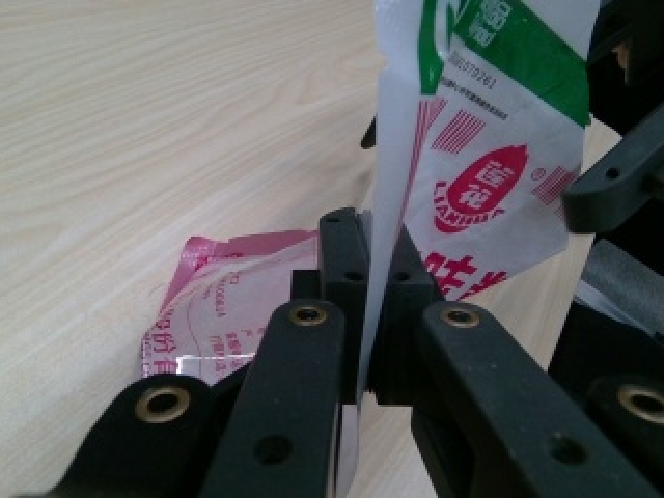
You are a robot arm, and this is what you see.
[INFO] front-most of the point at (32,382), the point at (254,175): The point at (32,382)
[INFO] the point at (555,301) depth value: 0.293m
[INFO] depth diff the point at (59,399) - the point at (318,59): -0.242m
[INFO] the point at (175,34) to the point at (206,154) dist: 0.154m
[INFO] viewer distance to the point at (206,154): 0.286m
